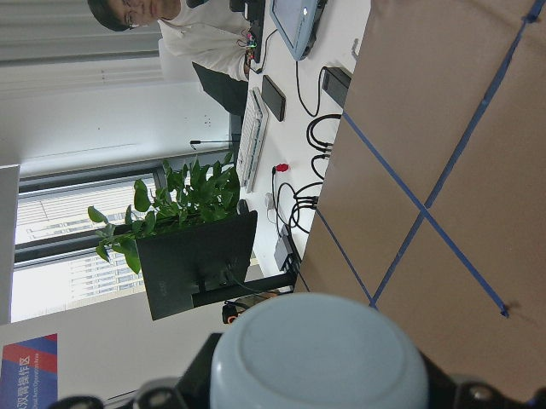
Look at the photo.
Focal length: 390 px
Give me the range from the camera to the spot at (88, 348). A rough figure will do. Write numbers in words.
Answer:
two hundred forty centimetres
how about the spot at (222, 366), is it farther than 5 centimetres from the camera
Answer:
yes
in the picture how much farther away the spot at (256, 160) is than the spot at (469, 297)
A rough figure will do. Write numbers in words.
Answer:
ninety centimetres
